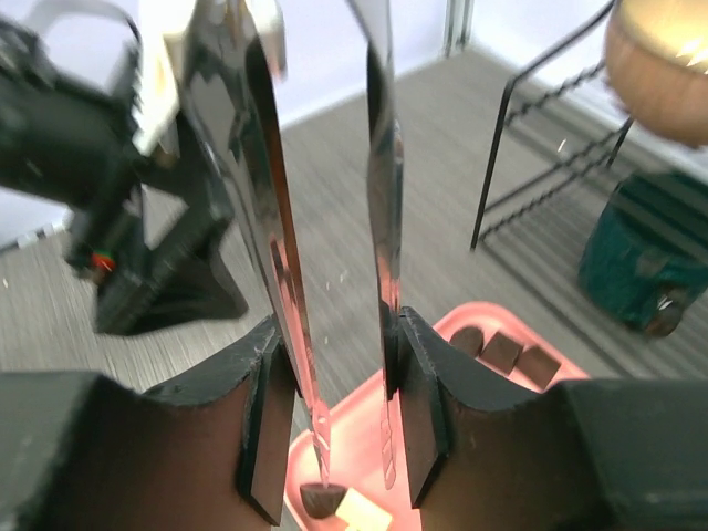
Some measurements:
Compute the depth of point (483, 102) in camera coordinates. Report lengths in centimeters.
54.5 centimeters
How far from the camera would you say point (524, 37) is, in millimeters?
588 millimeters
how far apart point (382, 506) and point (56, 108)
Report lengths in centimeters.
28.7 centimeters
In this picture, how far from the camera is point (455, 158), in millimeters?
487 millimeters
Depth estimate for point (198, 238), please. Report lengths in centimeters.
17.4 centimeters
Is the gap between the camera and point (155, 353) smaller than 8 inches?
no
